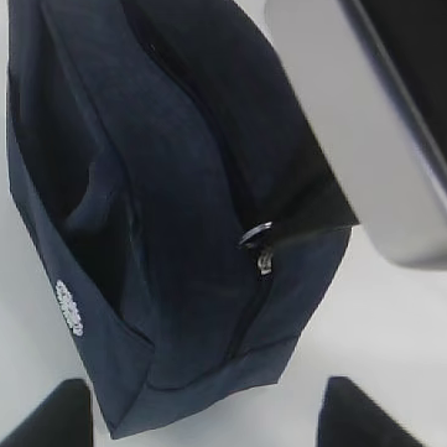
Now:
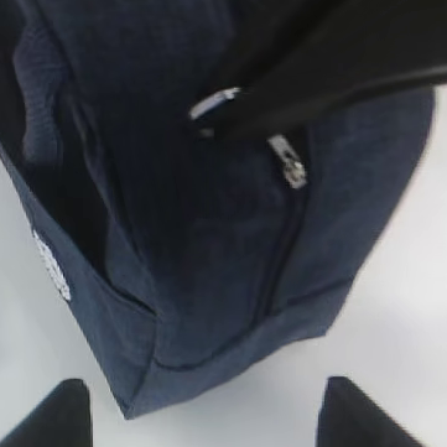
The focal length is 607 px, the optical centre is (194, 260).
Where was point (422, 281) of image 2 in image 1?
[340, 321]
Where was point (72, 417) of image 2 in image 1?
on the gripper
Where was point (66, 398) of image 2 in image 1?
on the gripper
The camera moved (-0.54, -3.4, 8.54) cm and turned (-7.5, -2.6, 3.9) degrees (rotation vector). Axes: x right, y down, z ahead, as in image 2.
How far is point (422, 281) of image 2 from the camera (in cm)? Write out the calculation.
Match in image 1: (340, 321)
Lens distortion: small
Without the rotation = (340, 321) rotated by (7.5, 2.6, -3.9) degrees = (370, 231)
Parallax in x = 370 - 422 = -52 px
Pixels from centre = 370 - 194 = 176 px
Depth = (focal length * move right - pixels from centre * move ahead) / parallax = (607 * (-0.54) - 176 * 8.54) / (-52) = (-327.78 - 1503.04) / (-52) = -1830.82 / (-52) = 35.2 cm
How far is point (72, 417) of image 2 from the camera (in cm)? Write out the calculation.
Match in image 1: it moves with the camera, so can't triangulate
Depth: about 10.0 cm
